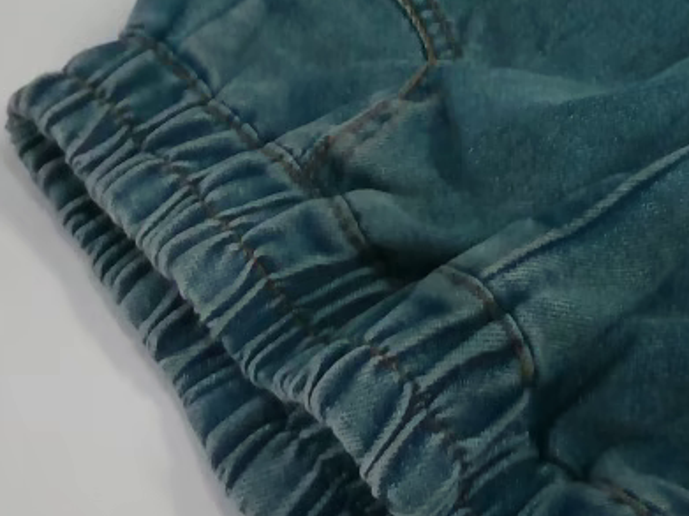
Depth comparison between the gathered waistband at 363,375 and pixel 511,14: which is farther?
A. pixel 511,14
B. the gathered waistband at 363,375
A. pixel 511,14
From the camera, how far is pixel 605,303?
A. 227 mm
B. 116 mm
A. 227 mm
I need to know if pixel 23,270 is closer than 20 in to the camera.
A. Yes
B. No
A. Yes
